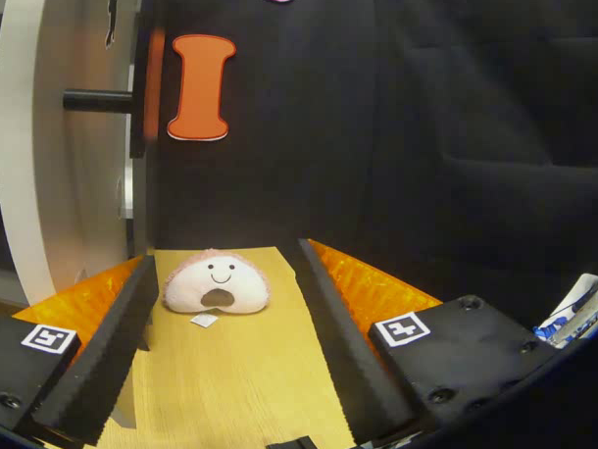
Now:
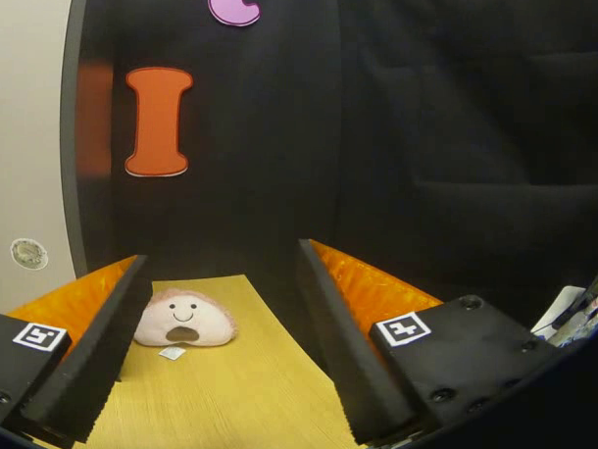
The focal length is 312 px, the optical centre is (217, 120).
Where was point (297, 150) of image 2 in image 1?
[332, 122]
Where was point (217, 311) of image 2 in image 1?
[254, 273]
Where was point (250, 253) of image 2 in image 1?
[285, 220]
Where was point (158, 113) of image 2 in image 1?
[201, 79]
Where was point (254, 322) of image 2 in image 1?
[287, 289]
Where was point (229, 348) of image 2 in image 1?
[262, 316]
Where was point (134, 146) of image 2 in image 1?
[177, 110]
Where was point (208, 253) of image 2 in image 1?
[242, 223]
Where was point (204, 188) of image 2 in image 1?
[243, 154]
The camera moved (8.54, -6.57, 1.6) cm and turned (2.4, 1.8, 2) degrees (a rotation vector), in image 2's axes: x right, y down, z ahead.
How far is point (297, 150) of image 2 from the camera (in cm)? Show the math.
Same point in image 1: (332, 122)
Lens distortion: too large to triangulate
Estimated depth ~ 90.2 cm
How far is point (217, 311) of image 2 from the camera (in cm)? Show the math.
Same point in image 1: (254, 273)
Lens distortion: too large to triangulate
Estimated depth ~ 51.7 cm
